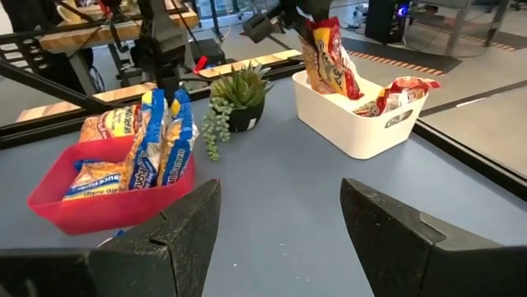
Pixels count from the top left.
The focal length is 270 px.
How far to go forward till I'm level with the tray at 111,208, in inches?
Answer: about 7.0 in
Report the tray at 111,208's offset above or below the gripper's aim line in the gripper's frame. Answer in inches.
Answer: 4.9 in down
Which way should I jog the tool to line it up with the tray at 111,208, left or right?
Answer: left
